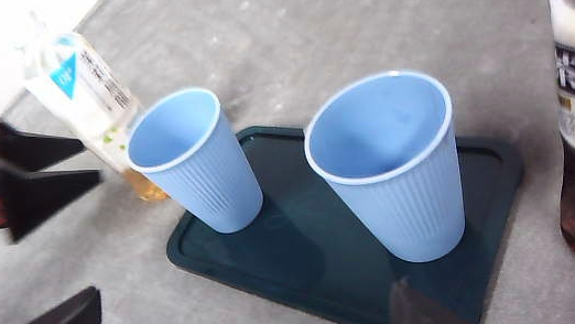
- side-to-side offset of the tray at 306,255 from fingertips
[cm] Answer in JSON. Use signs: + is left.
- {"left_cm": -4.6}
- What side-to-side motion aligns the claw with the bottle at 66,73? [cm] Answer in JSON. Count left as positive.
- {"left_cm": 14.8}
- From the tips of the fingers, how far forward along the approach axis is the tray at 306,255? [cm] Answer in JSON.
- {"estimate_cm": 22.9}
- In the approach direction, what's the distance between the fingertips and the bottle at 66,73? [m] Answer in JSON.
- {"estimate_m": 0.313}
